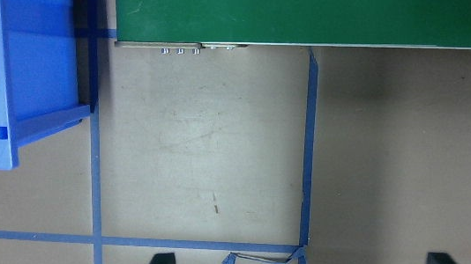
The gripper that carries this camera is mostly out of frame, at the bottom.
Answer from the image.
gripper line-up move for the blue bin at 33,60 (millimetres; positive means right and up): -226, +82
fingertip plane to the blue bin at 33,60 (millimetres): 210
